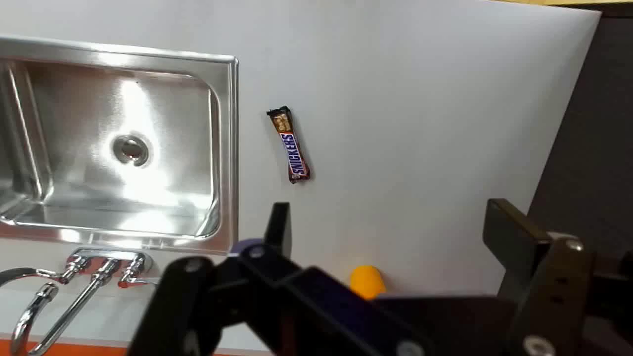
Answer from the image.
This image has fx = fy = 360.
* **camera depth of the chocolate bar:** 23 in.
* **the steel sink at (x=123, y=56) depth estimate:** 21 in.
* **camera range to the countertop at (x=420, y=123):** 23 in.
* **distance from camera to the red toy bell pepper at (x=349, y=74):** Red toy bell pepper not visible.
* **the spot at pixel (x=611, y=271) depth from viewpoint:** 4 in.
